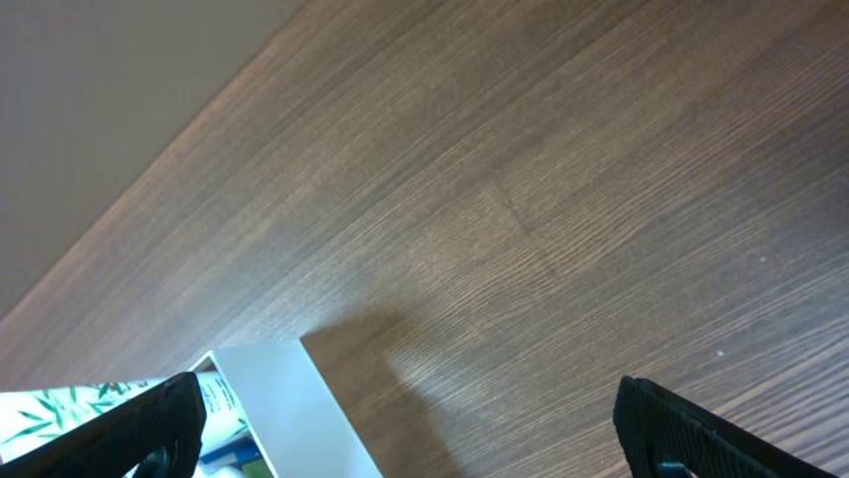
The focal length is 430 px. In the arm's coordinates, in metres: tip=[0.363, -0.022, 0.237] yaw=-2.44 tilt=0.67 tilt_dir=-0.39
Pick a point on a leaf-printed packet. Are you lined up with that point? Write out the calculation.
Leaf-printed packet: pixel (80, 406)
Spot straight below the gripper: (536, 332)
Error right in the picture ≈ -0.228 m
Error up in the picture ≈ -0.038 m
Picture right, in the arm's axes = (cos(yaw), sin(yaw)) = (cos(-2.44), sin(-2.44)) = (-0.764, -0.645)
Picture up, in the arm's axes = (-sin(yaw), cos(yaw)) = (0.645, -0.764)
Move = error right × picture right + error up × picture up = -0.228 × (-0.764, -0.645) + (-0.038) × (0.645, -0.764) = (0.150, 0.176) m
New position = tip + move = (0.363, -0.022) + (0.150, 0.176) = (0.513, 0.154) m
Length of the move = √(0.150² + 0.176²) = 0.231 m
Lined up (within 0.02 m)? 0.231 ≥ 0.02, so no
